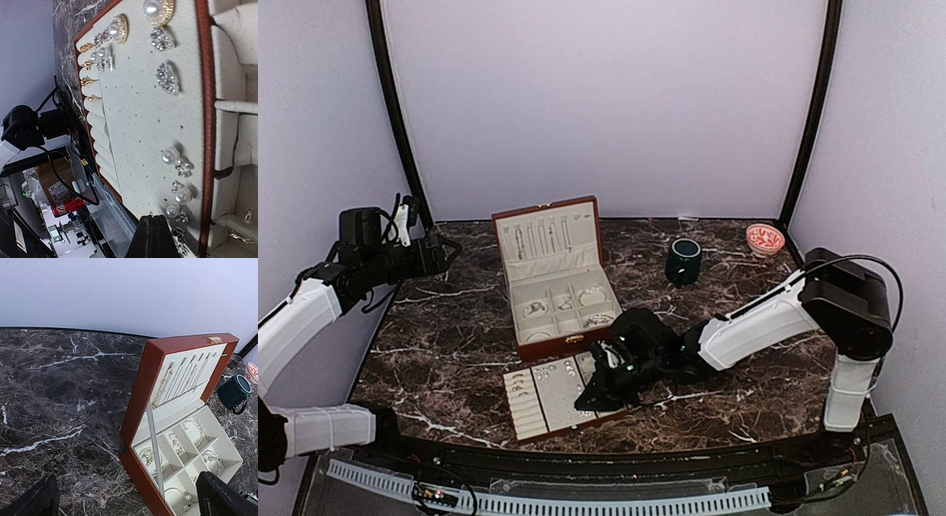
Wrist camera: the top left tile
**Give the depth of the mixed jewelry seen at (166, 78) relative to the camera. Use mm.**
Close to 64 millimeters.

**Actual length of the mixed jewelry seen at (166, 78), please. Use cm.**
It's 1.3 centimeters long.

